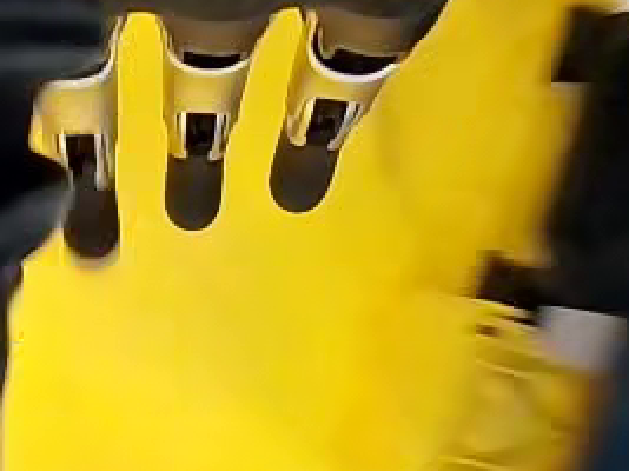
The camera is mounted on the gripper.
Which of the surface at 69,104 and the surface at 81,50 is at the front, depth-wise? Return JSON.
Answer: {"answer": "surface at 81,50"}
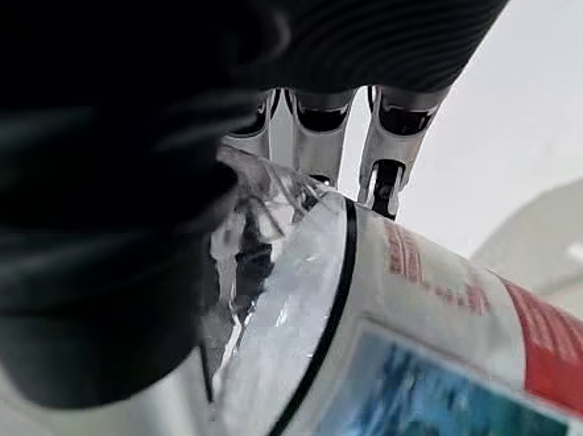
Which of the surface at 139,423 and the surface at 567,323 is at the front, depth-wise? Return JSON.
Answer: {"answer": "surface at 139,423"}
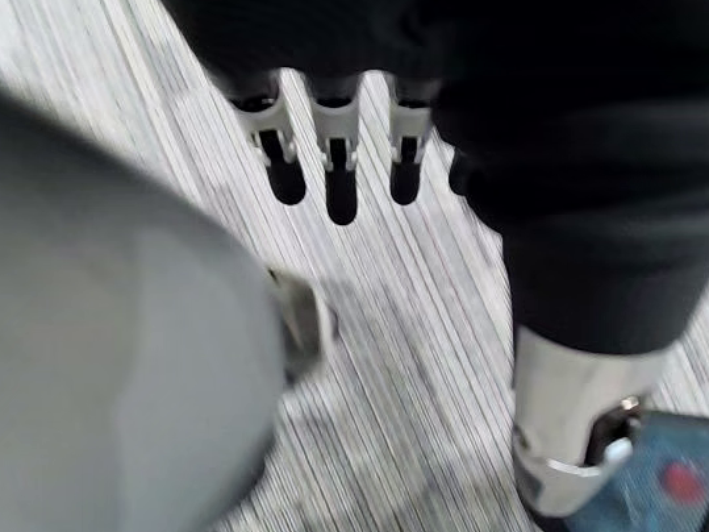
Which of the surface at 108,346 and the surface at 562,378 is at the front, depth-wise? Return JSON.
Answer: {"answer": "surface at 562,378"}
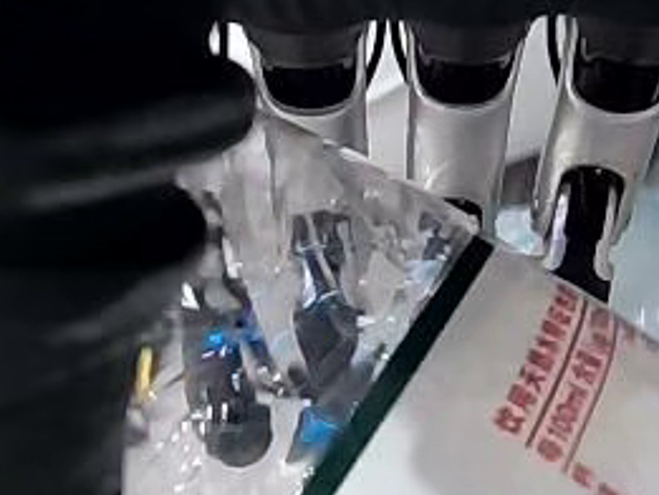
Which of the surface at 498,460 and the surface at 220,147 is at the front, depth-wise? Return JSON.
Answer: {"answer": "surface at 220,147"}
